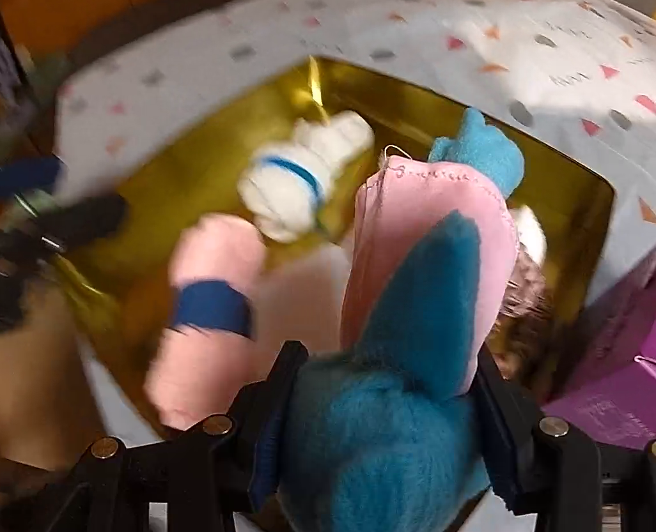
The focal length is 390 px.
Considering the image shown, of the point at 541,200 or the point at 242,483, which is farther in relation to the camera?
the point at 541,200

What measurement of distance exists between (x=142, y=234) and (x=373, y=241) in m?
0.234

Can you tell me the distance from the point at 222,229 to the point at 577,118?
35.2 centimetres

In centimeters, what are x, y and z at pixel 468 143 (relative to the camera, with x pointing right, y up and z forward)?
(4.4, 3.9, 11.5)

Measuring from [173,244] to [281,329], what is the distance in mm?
127

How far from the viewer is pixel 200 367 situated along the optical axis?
6.96 inches

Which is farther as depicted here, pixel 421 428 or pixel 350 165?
pixel 350 165

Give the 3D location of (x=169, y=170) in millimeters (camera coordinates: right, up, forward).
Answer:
(-120, 69, 272)

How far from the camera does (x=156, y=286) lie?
9.99 inches

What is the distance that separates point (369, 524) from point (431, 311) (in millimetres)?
48

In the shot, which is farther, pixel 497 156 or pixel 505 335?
pixel 505 335

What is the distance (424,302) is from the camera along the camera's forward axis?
0.266 ft

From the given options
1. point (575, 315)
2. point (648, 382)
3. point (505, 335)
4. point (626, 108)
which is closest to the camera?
point (648, 382)

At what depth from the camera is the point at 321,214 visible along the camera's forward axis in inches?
10.59

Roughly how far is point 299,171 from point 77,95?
0.442 meters

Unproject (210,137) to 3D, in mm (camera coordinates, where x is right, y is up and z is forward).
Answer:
(-94, 98, 286)

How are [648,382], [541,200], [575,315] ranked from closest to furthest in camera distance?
1. [648,382]
2. [575,315]
3. [541,200]

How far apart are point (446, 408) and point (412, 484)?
22 mm

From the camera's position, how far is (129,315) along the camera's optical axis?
24.4 cm

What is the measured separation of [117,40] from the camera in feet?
1.777

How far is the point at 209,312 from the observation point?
19.7 centimetres

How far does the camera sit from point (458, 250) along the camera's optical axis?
7.5 centimetres

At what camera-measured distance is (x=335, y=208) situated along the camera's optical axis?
0.273 m
